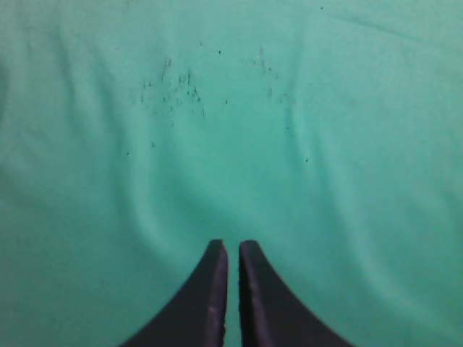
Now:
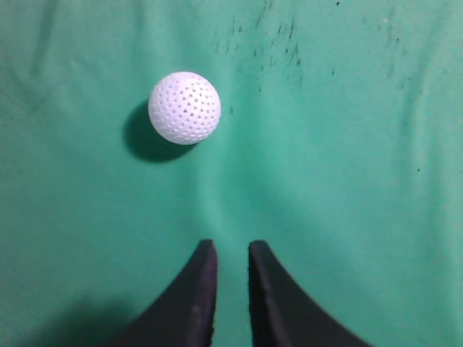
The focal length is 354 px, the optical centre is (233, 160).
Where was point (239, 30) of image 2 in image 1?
[149, 85]
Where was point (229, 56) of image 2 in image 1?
[144, 104]
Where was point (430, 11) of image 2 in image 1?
[290, 43]
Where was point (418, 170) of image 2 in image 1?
[306, 160]
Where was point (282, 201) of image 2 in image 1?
[205, 207]
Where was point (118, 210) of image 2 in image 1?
[72, 242]
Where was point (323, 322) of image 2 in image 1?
on the gripper
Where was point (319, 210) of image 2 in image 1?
[236, 208]
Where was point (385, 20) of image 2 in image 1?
[258, 57]
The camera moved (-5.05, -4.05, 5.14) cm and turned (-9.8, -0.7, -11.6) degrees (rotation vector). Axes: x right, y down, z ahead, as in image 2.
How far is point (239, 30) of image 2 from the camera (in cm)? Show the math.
In image 1: (149, 85)
Lens distortion: small
Without the rotation = (149, 85) rotated by (9.8, 0.7, 11.6) degrees = (173, 3)
Shift in x = 173 - 239 = -66 px
Pixels from centre = 173 - 233 = -60 px
Depth = (focal length * move right - pixels from centre * move ahead) / shift = (354 * (-5.05) - (-60) * 5.14) / (-66) = (-1787.7 - (-308.4)) / (-66) = -1479.3 / (-66) = 22.4 cm
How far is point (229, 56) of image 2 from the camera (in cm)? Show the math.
In image 1: (144, 104)
Lens distortion: small
Without the rotation = (144, 104) rotated by (9.8, 0.7, 11.6) degrees = (164, 23)
Shift in x = 164 - 229 = -65 px
Pixels from centre = 164 - 233 = -69 px
Depth = (focal length * move right - pixels from centre * move ahead) / shift = (354 * (-5.05) - (-69) * 5.14) / (-65) = (-1787.7 - (-354.66)) / (-65) = -1433.04 / (-65) = 22.0 cm
